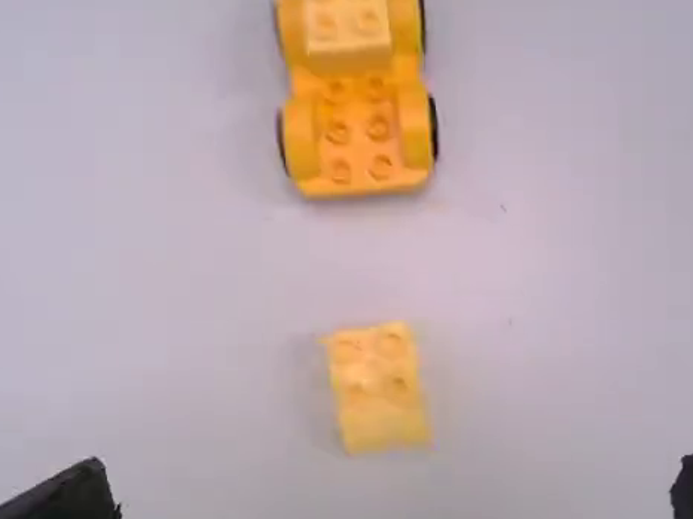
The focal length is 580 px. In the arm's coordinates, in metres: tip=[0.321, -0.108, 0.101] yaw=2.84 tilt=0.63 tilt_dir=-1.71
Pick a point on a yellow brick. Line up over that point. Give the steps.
Yellow brick: pixel (378, 388)
Spot straight below the gripper: (433, 425)
Error right in the picture ≈ -0.020 m
Error up in the picture ≈ 0.013 m
Picture right, in the arm's axes = (cos(yaw), sin(yaw)) = (cos(2.84), sin(2.84)) = (-0.955, 0.297)
Picture up, in the arm's axes = (-sin(yaw), cos(yaw)) = (-0.297, -0.955)
Move = error right · picture right + error up · picture up = -0.020 · (-0.955, 0.297) + 0.013 · (-0.297, -0.955) = (0.015, -0.018) m
New position = tip + move = (0.321, -0.108) + (0.015, -0.018) = (0.336, -0.126) m
Distance to move = √(0.015² + (-0.018)²) = 0.023 m
Lined up to begin with (within 0.02 m)? 0.023 ≥ 0.02, so no
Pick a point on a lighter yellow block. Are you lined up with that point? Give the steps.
Lighter yellow block: pixel (347, 8)
Spot straight below the gripper: (433, 425)
Error right in the picture ≈ -0.029 m
Error up in the picture ≈ 0.152 m
Picture right, in the arm's axes = (cos(yaw), sin(yaw)) = (cos(2.84), sin(2.84)) = (-0.955, 0.297)
Picture up, in the arm's axes = (-sin(yaw), cos(yaw)) = (-0.297, -0.955)
Move = error right · picture right + error up · picture up = -0.029 · (-0.955, 0.297) + 0.152 · (-0.297, -0.955) = (-0.017, -0.154) m
New position = tip + move = (0.321, -0.108) + (-0.017, -0.154) = (0.304, -0.262) m
Distance to move = √((-0.017)² + (-0.154)²) = 0.155 m
Lined up (within 0.02 m)? 0.155 ≥ 0.02, so no
